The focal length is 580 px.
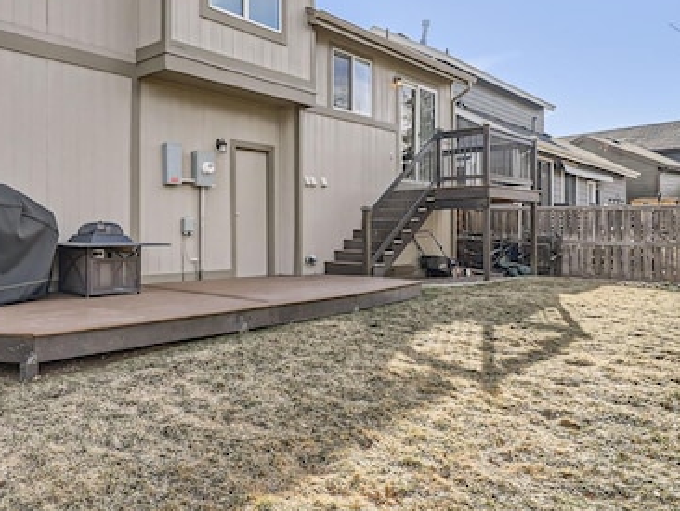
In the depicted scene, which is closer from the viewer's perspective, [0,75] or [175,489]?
[175,489]

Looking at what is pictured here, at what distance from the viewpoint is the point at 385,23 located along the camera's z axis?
69.5ft

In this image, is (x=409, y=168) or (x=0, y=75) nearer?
(x=0, y=75)

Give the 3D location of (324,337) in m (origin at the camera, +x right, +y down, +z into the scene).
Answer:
(-0.18, 0.75, 5.57)

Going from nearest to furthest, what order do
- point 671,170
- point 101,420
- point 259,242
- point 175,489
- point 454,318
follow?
point 175,489, point 101,420, point 454,318, point 259,242, point 671,170

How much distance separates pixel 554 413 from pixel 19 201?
188 inches

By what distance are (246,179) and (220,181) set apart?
0.60 metres

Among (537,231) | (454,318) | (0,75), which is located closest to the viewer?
(0,75)

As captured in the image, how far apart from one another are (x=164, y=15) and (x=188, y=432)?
17.2ft

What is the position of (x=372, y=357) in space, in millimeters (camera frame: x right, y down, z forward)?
(231, 818, 4924)

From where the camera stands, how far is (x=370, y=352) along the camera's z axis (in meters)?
5.10

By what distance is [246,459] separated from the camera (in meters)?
2.90

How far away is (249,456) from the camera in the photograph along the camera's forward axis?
9.65 ft

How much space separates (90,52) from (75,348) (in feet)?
13.2

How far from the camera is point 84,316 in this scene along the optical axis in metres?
4.47

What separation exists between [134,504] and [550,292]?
26.1ft

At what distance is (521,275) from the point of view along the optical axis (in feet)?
39.6

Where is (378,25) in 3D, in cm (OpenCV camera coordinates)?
(127, -813, 2040)

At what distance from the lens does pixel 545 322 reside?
6.81 metres

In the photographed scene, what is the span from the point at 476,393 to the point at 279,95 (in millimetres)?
5520

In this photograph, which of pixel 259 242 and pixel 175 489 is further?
pixel 259 242

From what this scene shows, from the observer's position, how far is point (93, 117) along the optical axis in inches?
254

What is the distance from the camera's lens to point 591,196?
905 inches
